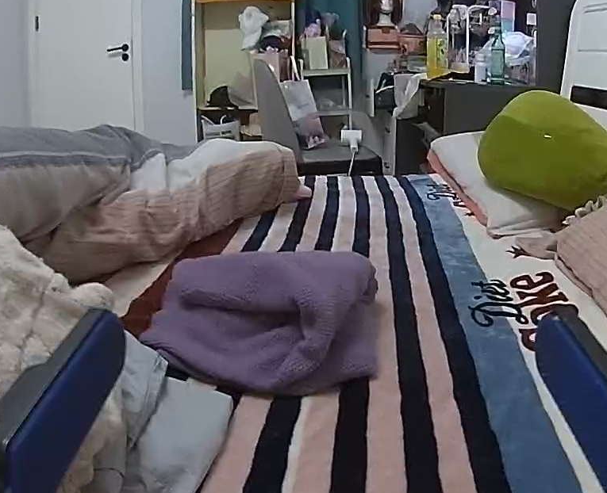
What depth would a depth sensor at the camera report for the folded purple sweater @ (275,322) (cm)?
Answer: 58.9 centimetres
Find the distance between the green plush toy @ (553,151) and the bunched duvet @ (17,191). Use cm.
Answer: 96.7 centimetres
Along the viewing direction, how far away is pixel (386,118) (cm)?
Answer: 288.2 centimetres
Tell me how far into the scene the green plush toy @ (553,151) sits, measured from the camera. Use cm.
Answer: 89.6 centimetres
